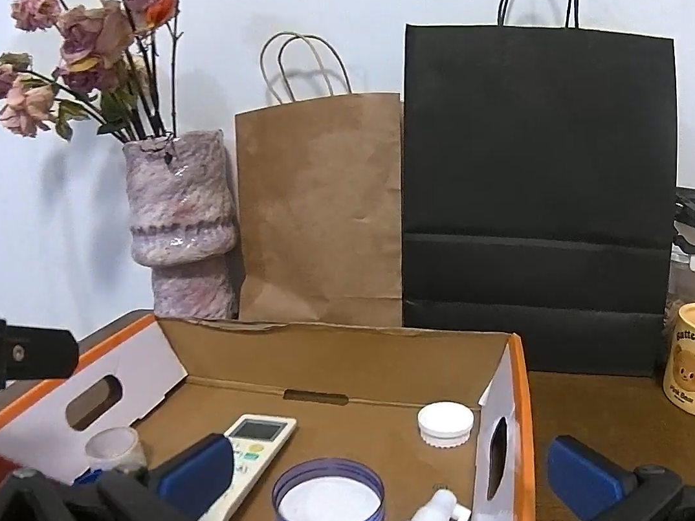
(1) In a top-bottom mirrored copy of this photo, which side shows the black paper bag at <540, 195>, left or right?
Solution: right
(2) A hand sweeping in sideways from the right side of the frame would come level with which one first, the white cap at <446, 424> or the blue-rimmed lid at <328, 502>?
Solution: the white cap
